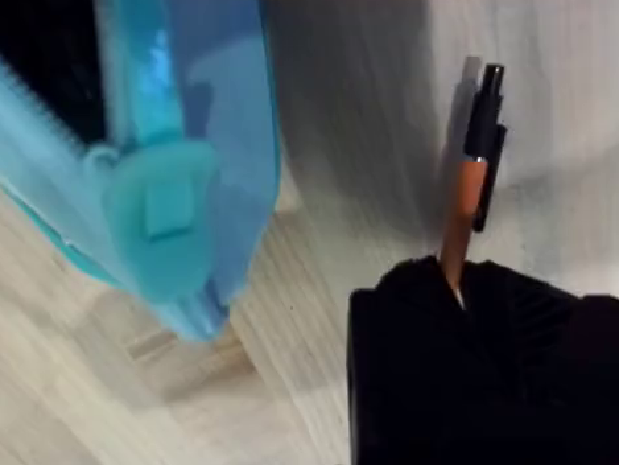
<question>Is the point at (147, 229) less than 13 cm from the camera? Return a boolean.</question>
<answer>True</answer>
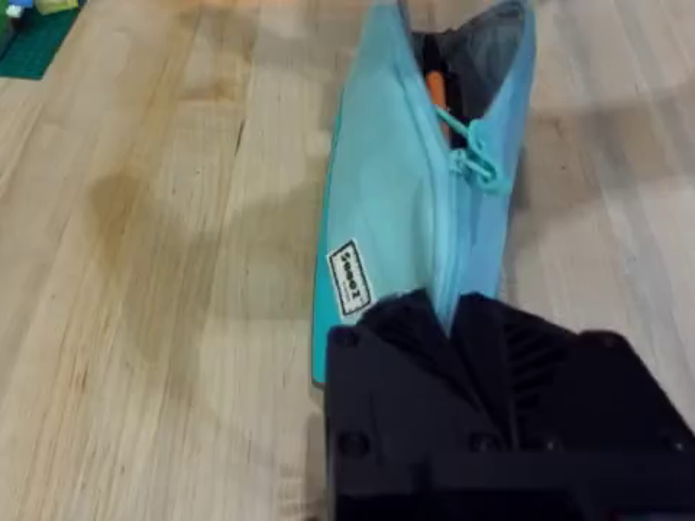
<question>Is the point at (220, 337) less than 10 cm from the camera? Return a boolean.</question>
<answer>False</answer>
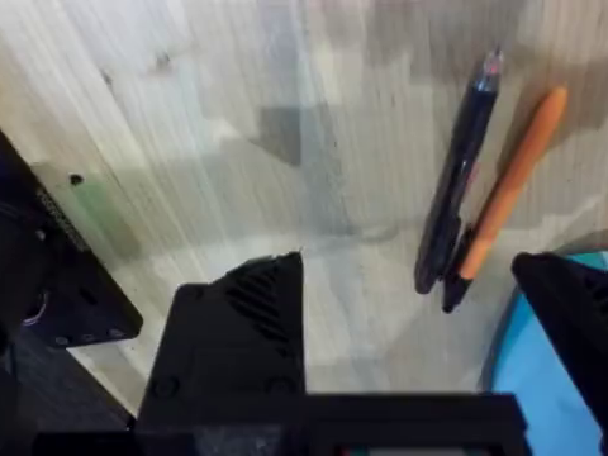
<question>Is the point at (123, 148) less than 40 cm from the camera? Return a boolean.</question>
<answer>True</answer>
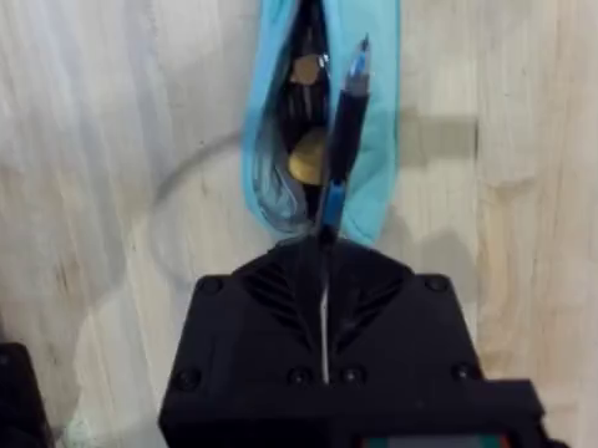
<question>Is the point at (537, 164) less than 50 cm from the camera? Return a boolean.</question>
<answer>True</answer>
